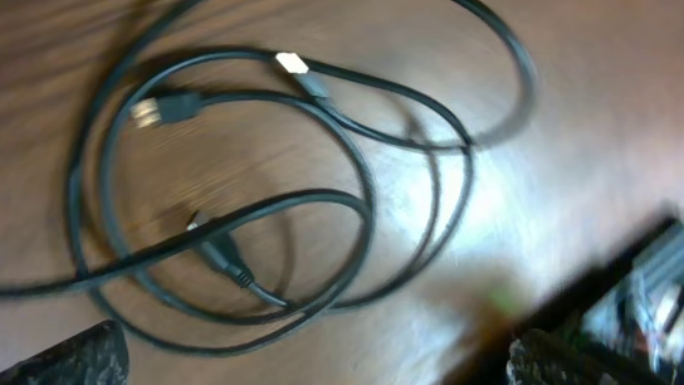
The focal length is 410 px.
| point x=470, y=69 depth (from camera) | 27.8 cm. |
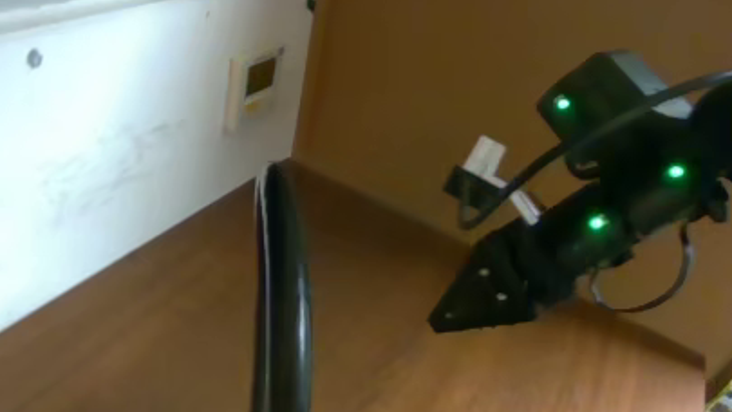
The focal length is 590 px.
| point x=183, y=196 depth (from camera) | 91.8 cm. |
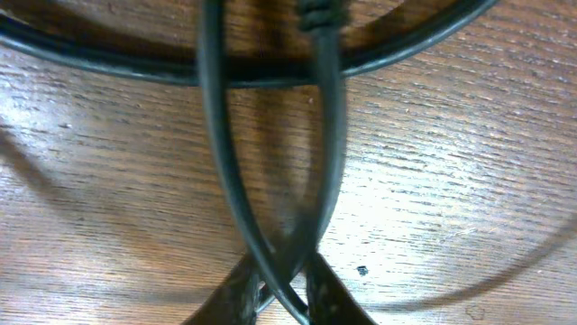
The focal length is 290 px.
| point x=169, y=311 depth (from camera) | 10.6 cm. |
